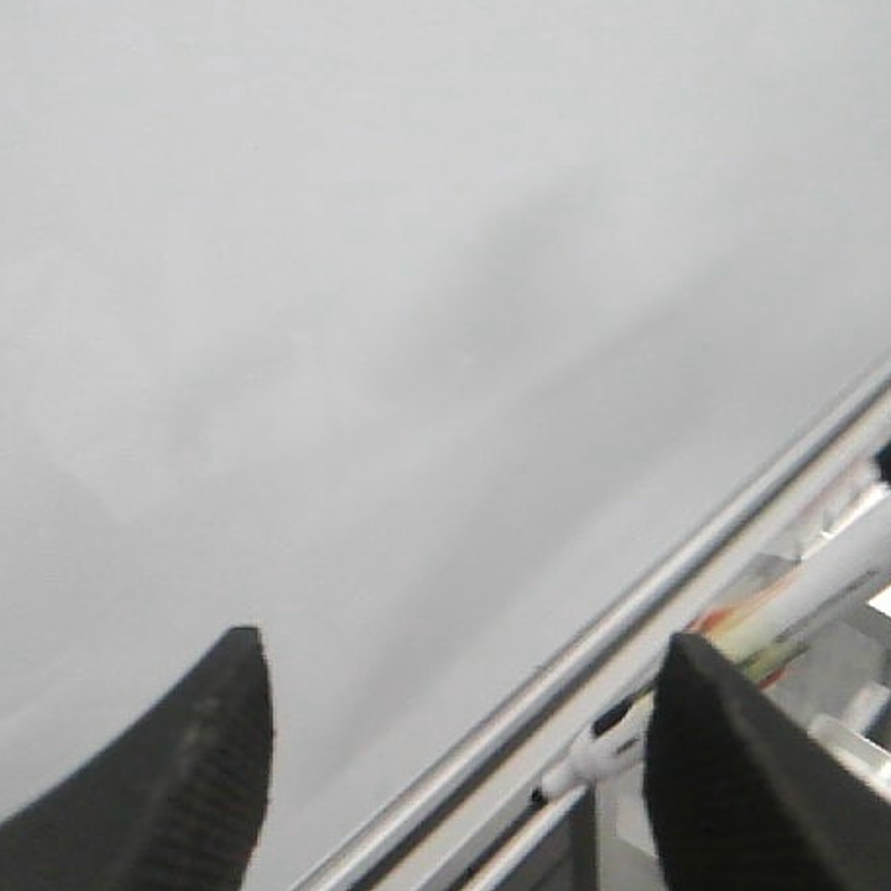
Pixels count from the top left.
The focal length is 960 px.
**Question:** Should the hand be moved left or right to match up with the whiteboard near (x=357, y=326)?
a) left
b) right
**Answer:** a

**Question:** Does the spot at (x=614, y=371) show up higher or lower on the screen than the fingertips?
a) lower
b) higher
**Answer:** b

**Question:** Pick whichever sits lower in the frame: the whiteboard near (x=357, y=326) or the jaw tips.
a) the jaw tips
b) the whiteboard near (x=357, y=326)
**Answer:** a

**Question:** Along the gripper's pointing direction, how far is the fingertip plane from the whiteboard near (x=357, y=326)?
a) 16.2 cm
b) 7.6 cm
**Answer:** a

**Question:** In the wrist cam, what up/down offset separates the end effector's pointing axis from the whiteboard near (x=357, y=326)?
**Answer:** up by 0.4 cm

